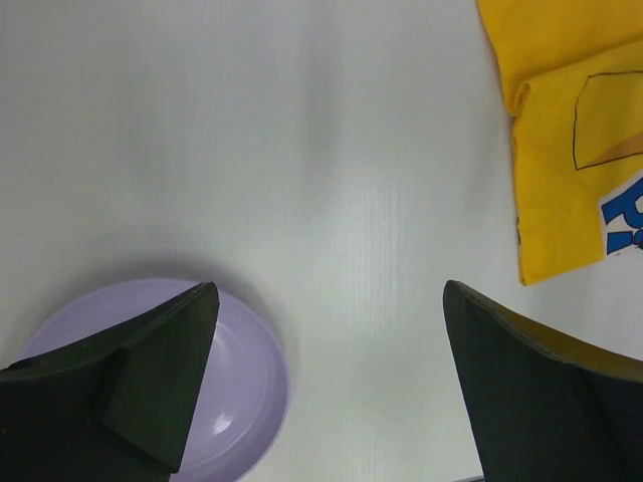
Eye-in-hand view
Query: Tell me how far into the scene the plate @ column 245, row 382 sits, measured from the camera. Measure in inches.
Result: Approx. 13.1 in.
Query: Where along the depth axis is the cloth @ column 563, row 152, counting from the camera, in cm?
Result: Approx. 35.4 cm.
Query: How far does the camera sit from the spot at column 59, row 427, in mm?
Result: Approx. 65 mm.
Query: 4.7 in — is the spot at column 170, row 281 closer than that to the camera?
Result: No.
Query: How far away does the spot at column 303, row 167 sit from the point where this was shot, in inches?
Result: Approx. 11.9 in.
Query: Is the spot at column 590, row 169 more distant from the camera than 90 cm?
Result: No.
